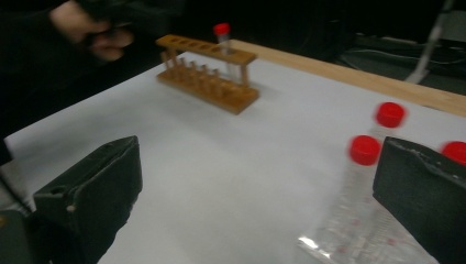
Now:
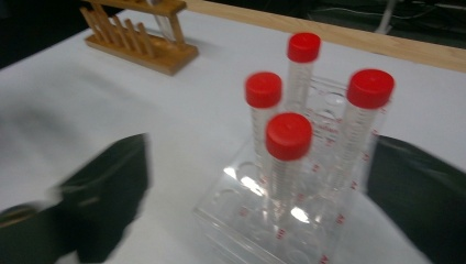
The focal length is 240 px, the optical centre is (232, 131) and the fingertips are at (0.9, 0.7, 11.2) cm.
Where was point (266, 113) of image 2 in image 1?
[366, 169]
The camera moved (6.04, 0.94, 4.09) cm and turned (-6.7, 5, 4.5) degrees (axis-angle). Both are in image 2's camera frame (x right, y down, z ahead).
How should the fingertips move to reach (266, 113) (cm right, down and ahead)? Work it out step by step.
In image 1: (366, 169)
Lens distortion: small
Without the rotation = (366, 169) rotated by (6.7, -5, -4.5) degrees = (340, 130)
Parallax in x = 340 - 266 = 74 px
Pixels from centre = 340 - 232 = 108 px
Depth = (focal length · move right - pixels from centre · move ahead) / parallax = (240 · 6.04 - 108 · 4.09) / 74 = (1449.6 - 441.72) / 74 = 1007.88 / 74 = 13.6 cm
Right of the camera = (x - centre x) · depth / focal length = (266 - 232) · 13.6 / 240 = 1.9 cm
Down from the camera = (y - centre y) · depth / focal length = (113 - 131) · 13.6 / 240 = -1.0 cm
Offset = (right, down, depth) - fingertips = (1.9, -1.0, 13.6) - (0.9, 0.7, 11.2) = (1.0, -1.7, 2.4) cm
Would closing now pinch that exact spot? no
